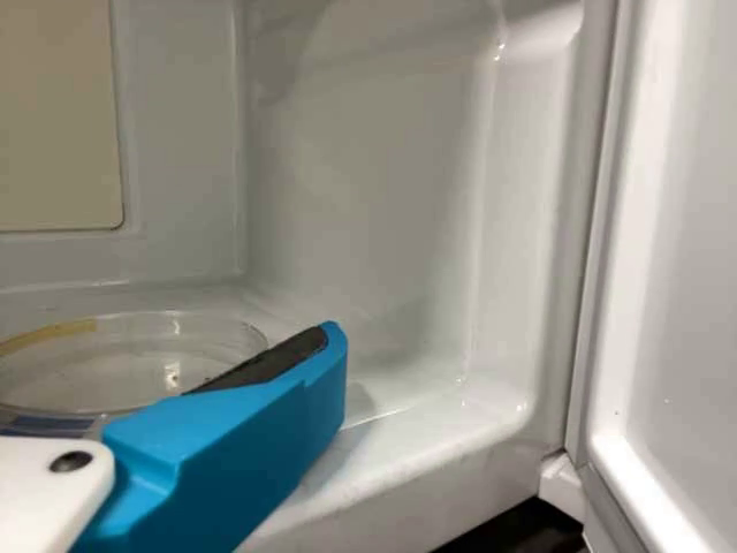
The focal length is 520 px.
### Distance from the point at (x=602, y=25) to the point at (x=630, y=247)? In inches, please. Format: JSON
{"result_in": 2}

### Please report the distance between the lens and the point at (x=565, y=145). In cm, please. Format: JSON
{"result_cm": 12}

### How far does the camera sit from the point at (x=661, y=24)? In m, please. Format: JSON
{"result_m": 0.10}

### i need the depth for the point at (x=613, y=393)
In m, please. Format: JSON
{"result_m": 0.13}

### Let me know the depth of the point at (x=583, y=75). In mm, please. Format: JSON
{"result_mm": 119}

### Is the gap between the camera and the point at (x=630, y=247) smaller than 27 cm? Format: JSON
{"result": true}

